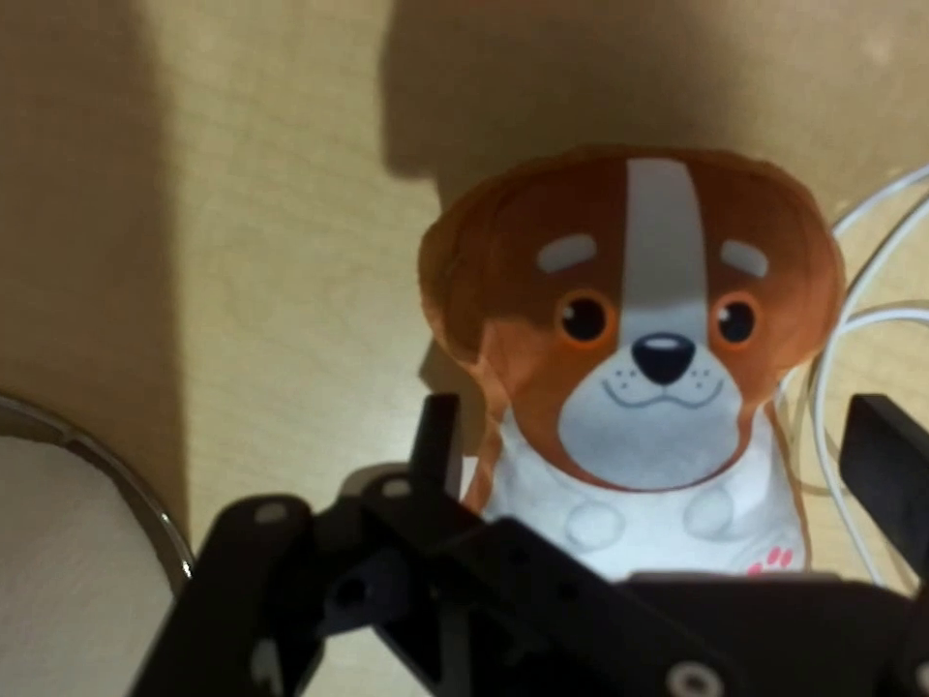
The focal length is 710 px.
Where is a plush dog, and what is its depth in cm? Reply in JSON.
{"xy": [634, 264], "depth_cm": 15.0}
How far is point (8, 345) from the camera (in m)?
0.212
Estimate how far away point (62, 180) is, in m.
0.198
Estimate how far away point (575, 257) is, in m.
0.151
